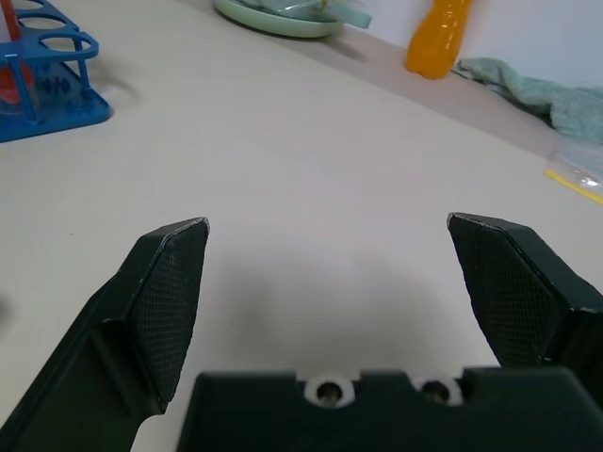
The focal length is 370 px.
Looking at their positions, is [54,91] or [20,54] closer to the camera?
[20,54]

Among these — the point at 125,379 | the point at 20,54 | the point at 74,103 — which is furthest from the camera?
the point at 74,103

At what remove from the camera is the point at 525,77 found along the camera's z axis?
48.1 centimetres

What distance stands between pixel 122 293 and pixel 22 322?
10.8 centimetres

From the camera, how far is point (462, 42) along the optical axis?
0.498 meters

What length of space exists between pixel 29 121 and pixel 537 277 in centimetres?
26.1

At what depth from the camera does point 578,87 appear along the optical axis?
46.6 cm

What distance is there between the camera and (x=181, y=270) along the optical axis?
82 millimetres

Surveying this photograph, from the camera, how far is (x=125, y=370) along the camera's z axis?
0.063m

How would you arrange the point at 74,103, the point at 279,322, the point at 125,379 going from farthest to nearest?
the point at 74,103, the point at 279,322, the point at 125,379

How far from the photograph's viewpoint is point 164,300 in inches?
2.84

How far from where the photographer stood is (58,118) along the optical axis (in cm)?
22.8

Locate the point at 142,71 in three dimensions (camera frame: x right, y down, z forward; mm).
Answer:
(-130, -129, 311)

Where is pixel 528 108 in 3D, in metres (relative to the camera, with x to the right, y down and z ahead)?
(0.305, -0.153, 0.489)

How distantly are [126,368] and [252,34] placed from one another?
47.3 cm

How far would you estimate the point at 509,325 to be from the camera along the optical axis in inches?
2.93

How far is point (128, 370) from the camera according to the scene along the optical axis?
63 millimetres

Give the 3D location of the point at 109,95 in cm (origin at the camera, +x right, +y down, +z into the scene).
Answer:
(-13.9, -9.5, 27.4)

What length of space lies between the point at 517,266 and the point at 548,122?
49.4cm

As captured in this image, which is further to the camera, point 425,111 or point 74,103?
point 425,111

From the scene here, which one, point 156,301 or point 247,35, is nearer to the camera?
point 156,301
